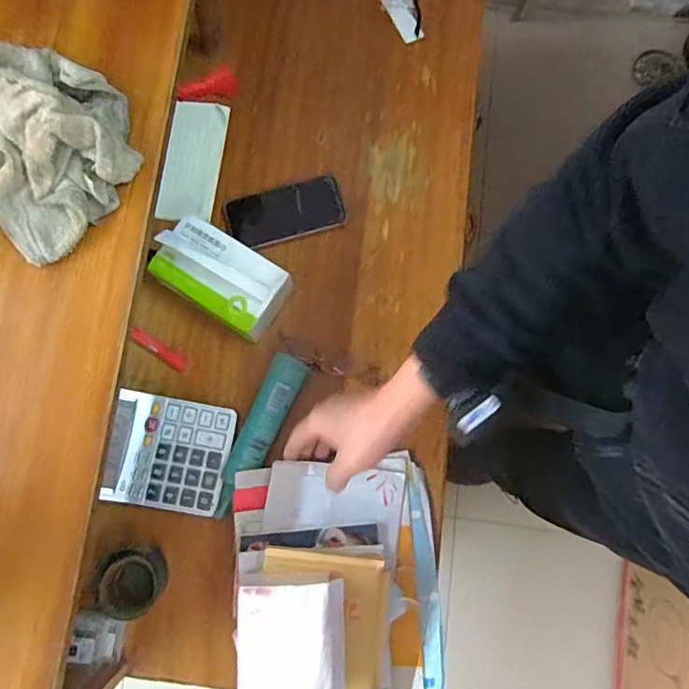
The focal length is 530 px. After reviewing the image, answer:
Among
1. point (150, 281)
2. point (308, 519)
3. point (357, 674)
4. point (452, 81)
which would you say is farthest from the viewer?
point (452, 81)

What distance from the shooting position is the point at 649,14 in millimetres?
1716

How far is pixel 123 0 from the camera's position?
589 millimetres

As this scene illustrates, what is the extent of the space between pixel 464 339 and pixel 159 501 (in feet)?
1.388

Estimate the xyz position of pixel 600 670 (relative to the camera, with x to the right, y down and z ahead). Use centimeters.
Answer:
(66.5, 84.7, 140.6)

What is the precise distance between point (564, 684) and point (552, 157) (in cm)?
168.4

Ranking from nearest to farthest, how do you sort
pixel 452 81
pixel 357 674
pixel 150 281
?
1. pixel 357 674
2. pixel 150 281
3. pixel 452 81

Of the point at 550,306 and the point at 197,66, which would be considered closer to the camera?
the point at 550,306

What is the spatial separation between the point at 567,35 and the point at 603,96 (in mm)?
248

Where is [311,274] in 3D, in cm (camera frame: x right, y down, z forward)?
(-4.4, -9.5, 70.7)

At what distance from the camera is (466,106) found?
0.798 m

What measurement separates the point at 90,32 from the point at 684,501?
0.722 meters

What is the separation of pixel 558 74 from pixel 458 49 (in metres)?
1.311

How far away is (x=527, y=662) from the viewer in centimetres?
141.8

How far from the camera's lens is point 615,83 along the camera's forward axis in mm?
1851

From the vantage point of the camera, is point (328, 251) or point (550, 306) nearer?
point (550, 306)

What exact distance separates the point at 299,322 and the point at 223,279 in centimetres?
11.6

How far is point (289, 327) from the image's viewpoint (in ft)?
2.244

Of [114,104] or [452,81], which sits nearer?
[114,104]

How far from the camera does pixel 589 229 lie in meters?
0.388

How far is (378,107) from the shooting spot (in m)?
0.791

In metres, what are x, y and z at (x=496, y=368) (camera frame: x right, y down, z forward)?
(0.131, 0.021, 0.460)

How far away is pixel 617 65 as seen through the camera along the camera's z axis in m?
1.815
